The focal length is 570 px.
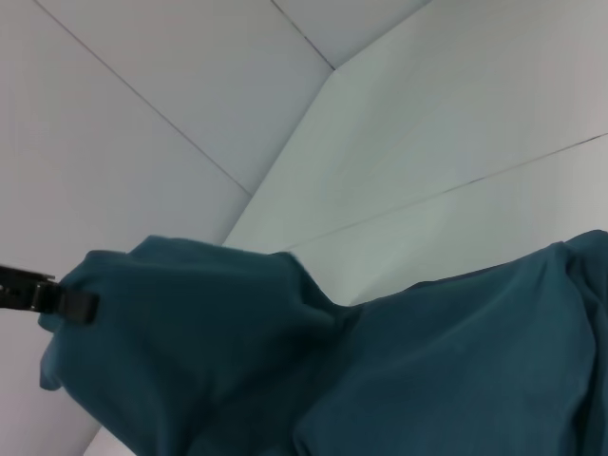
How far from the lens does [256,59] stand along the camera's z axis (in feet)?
4.08

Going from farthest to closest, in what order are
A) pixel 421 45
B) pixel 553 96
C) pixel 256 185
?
1. pixel 256 185
2. pixel 421 45
3. pixel 553 96

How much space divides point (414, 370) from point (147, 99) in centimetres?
84.7

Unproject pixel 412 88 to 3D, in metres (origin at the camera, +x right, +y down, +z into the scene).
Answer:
(0.157, -0.215, 0.874)

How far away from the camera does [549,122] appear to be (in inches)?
21.14

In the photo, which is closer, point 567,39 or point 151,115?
point 567,39

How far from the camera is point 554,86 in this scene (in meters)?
0.57

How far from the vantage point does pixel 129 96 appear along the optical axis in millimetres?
1061

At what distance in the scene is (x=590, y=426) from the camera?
293 millimetres

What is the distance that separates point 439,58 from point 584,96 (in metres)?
0.39

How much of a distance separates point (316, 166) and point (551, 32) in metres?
0.43

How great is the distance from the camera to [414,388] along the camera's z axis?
39.5cm

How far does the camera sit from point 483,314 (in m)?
0.39

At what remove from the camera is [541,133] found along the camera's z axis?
534 mm

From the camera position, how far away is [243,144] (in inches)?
46.72

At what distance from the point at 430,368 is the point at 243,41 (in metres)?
1.00

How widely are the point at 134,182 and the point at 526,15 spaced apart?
2.251 ft

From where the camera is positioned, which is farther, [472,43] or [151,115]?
[151,115]

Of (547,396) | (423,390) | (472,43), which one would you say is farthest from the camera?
(472,43)

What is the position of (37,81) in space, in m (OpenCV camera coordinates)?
(-0.453, -0.250, 0.969)

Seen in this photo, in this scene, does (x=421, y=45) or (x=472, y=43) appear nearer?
(x=472, y=43)

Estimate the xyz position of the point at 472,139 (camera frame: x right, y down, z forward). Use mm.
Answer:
(177, -99, 626)

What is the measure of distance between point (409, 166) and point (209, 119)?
1.883 feet
